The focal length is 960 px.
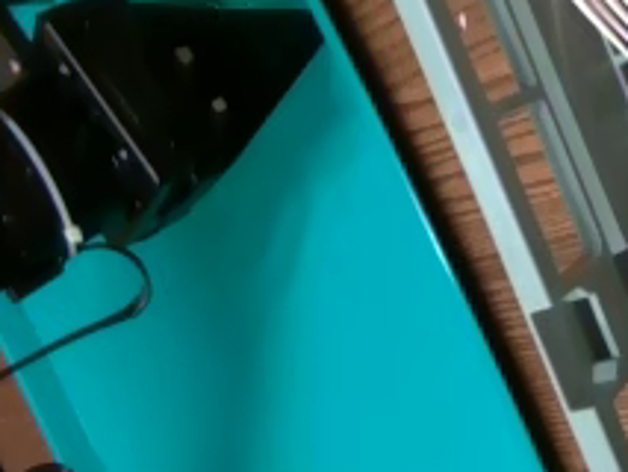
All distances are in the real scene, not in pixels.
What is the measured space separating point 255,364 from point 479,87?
260 mm

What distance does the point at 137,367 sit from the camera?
534 millimetres

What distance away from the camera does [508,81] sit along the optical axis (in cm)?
27.5

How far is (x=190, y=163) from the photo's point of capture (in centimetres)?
33.3

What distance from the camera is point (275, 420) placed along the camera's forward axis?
1.575ft

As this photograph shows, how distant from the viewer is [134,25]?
32.9 cm

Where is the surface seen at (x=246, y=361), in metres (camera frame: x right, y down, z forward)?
(-0.029, 0.059, 0.481)

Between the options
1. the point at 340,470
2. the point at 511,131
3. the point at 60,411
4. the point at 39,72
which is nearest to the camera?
the point at 511,131

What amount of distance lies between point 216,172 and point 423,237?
0.302 ft

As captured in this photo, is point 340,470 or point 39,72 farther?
point 340,470

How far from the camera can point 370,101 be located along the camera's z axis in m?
0.382

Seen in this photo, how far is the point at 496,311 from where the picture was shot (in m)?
0.381

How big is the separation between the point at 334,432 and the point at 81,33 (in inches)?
8.74

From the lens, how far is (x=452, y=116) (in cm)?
24.8

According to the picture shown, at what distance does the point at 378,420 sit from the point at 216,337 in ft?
0.314

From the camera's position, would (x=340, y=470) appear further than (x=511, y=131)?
Yes

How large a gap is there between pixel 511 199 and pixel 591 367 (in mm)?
53

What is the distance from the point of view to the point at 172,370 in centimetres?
51.7

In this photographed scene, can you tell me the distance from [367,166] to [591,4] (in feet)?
0.449

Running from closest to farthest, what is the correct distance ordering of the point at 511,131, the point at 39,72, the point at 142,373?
the point at 511,131 → the point at 39,72 → the point at 142,373

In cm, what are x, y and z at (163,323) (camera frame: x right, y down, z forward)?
(-7.0, 4.2, 51.0)

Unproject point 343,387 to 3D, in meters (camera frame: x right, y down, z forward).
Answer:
(0.016, 0.068, 0.445)

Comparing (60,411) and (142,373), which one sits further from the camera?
(60,411)
